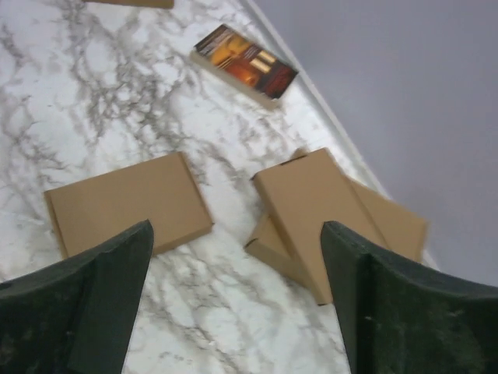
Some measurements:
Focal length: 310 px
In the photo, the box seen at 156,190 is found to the left of the gripper.
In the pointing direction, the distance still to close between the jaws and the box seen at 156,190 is 20.9 cm.
